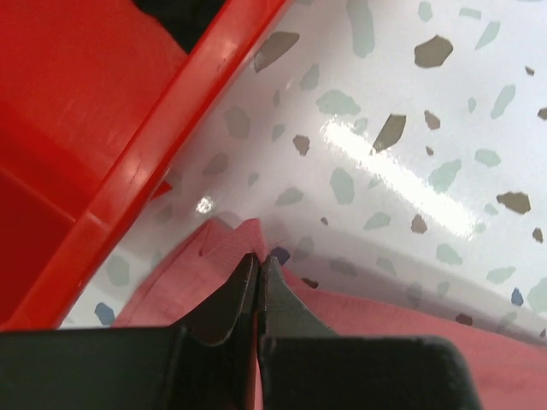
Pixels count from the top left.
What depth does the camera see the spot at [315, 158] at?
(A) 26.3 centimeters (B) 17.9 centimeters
B
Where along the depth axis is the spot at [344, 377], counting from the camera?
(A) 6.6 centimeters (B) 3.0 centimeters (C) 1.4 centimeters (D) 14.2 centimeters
B
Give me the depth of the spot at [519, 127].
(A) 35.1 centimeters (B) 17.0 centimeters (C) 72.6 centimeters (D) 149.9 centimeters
B
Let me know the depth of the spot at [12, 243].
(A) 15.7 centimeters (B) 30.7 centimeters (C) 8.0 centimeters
A
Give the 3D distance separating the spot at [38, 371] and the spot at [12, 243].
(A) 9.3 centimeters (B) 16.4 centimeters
B
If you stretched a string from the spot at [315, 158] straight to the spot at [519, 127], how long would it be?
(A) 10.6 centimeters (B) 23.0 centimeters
A
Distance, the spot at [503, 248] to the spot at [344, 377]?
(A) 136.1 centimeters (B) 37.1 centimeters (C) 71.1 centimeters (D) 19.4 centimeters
D
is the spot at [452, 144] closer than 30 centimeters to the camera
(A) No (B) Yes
B
